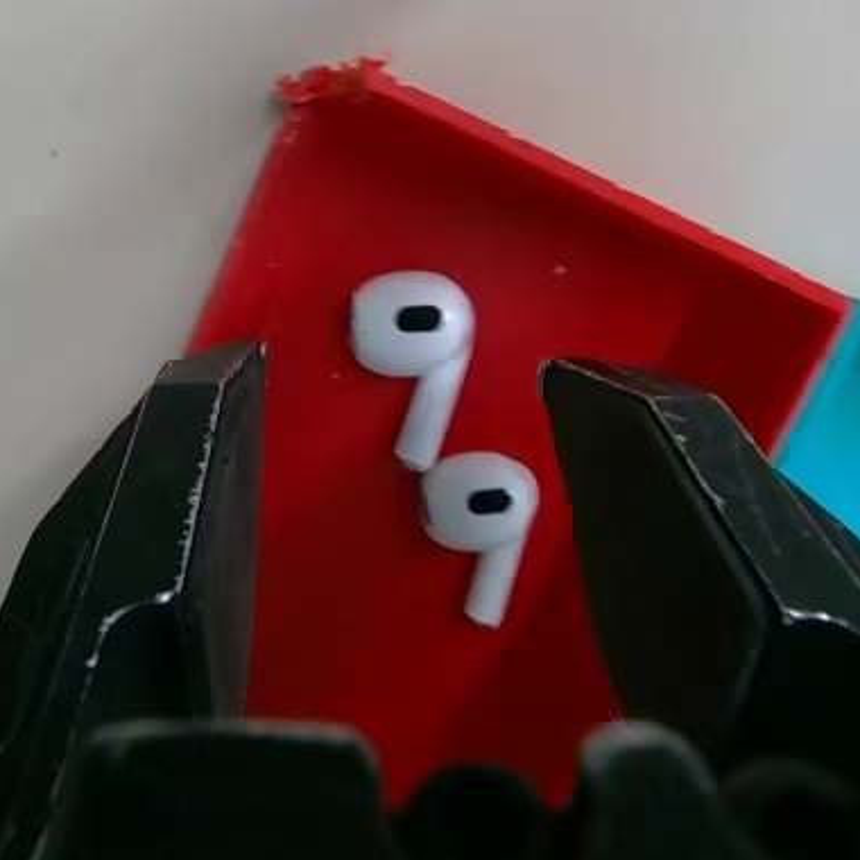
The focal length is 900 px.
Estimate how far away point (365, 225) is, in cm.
12.5
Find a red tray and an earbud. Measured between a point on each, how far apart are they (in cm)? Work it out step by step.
Red tray: at (383, 182), depth: about 12.3 cm
Earbud: at (413, 322), depth: about 12.3 cm
Difference across the image: about 2.0 cm
Depth difference = 12.3 - 12.3 = 0.0 cm
Distance = sqrt(difference across the image^2 + depth difference^2) = sqrt(2.0^2 + 0.0^2) = 2.0 cm
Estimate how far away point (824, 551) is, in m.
0.07
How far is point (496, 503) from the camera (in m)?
0.13
